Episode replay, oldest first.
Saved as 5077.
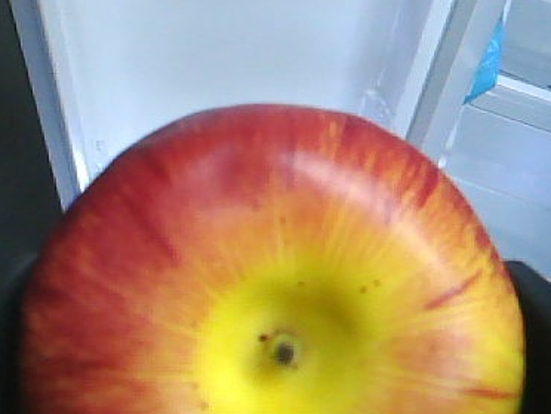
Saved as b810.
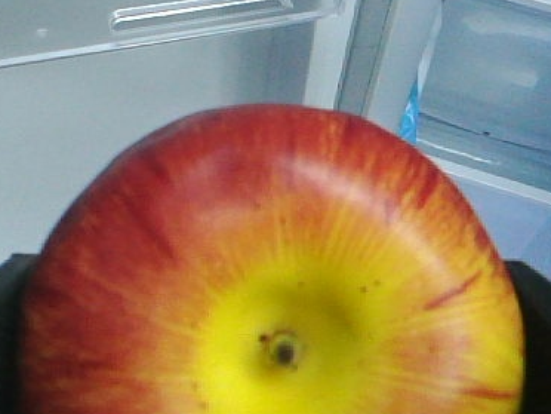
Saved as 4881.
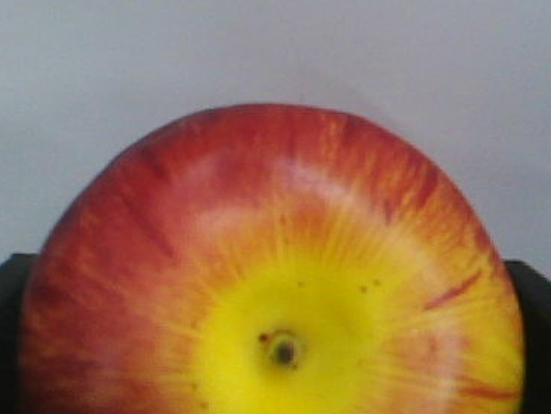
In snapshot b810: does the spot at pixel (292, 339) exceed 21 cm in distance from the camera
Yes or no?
no
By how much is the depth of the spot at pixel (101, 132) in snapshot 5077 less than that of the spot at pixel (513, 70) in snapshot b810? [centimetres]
46 cm
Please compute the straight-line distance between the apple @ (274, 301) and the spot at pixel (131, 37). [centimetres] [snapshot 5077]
49 cm
